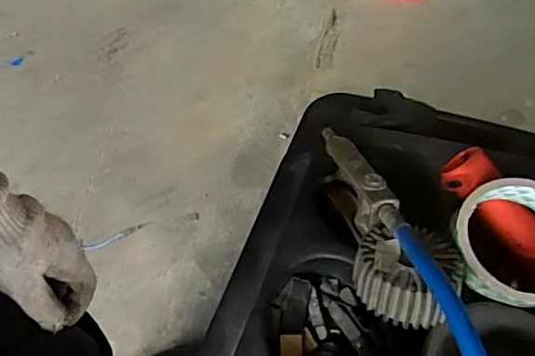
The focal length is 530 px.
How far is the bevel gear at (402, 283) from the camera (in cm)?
37.7
